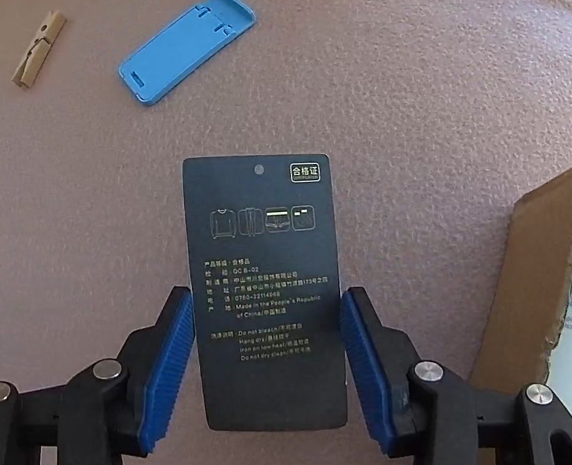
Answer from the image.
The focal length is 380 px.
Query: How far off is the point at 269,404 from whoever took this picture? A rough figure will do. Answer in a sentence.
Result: It's 130 millimetres away.
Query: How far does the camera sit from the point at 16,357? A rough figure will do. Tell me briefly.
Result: Approximately 217 millimetres.
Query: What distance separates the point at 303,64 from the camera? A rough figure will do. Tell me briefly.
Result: 222 millimetres.
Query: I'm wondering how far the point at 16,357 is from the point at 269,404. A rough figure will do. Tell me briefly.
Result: 208 millimetres or so.
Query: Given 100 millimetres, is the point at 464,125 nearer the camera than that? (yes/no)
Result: no
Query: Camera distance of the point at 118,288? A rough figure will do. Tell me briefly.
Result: Looks like 215 millimetres.
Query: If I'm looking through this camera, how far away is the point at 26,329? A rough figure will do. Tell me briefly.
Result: Somewhere near 219 millimetres.
